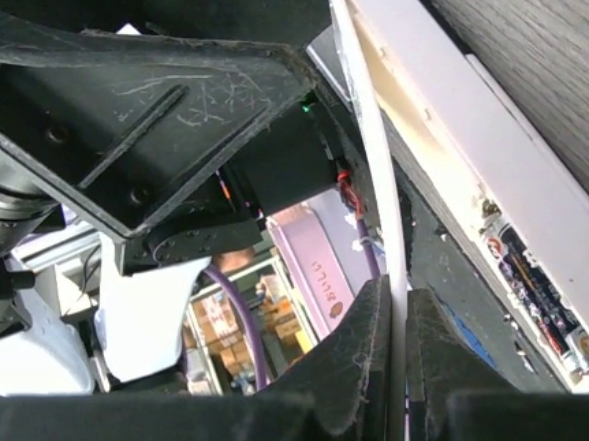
[request] Depth to point (x=227, y=115), please.
[reply] 187 millimetres
[request] Depth ordering question: point (x=301, y=217) in front of point (x=416, y=83) relative to the camera? Return a boolean.
[reply] false
[request] How far is point (x=238, y=60) from me, looking through this camera?
[reply] 174 millimetres
[request] Guess how far point (x=551, y=137) is from the lens.
[reply] 140 millimetres
[request] How far away from the viewer does point (x=142, y=82) sit?
[reply] 183 millimetres
